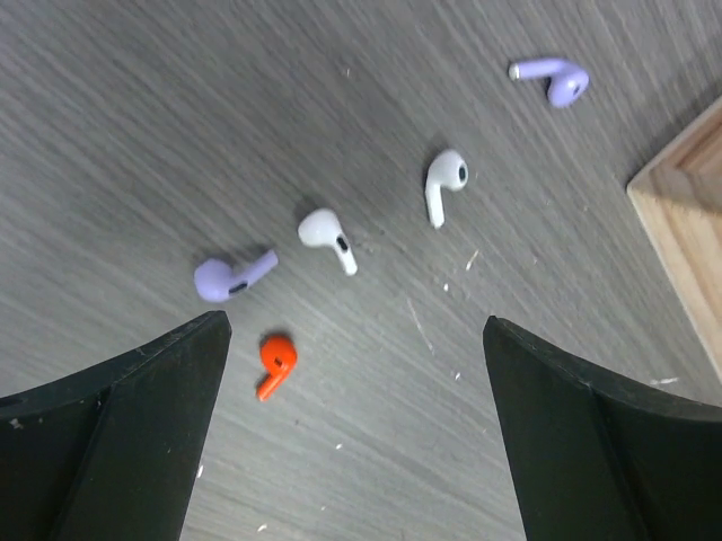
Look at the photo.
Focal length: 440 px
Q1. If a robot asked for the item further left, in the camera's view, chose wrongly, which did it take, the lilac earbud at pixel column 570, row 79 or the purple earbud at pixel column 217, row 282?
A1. the lilac earbud

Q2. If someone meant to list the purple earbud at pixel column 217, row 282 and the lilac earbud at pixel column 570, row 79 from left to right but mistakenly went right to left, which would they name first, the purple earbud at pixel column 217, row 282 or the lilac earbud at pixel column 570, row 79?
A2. the lilac earbud

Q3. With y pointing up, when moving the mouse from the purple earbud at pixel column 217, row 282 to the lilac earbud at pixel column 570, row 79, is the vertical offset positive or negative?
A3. positive

